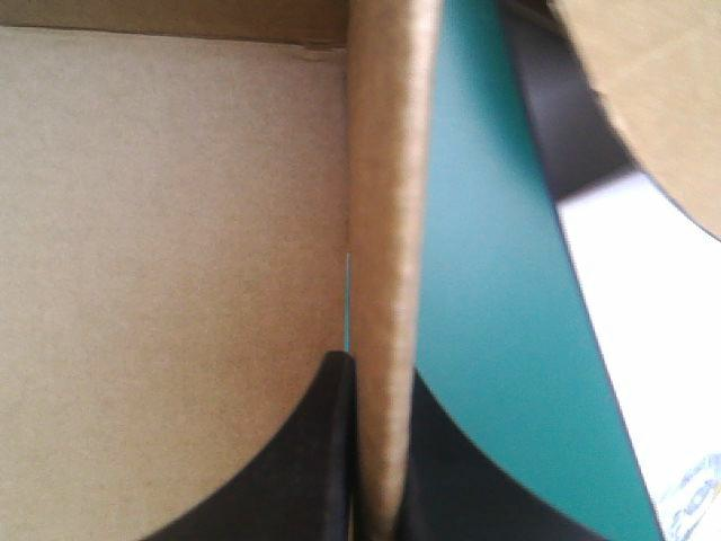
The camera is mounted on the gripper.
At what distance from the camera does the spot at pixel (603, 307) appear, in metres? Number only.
0.222
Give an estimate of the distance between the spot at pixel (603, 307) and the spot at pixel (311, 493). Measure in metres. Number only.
0.184
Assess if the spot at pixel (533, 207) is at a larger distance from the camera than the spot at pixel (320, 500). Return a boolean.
true
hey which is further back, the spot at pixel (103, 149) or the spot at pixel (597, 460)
spot at pixel (597, 460)
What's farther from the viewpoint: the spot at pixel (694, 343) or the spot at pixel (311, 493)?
spot at pixel (694, 343)
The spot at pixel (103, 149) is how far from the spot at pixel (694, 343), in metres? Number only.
0.232
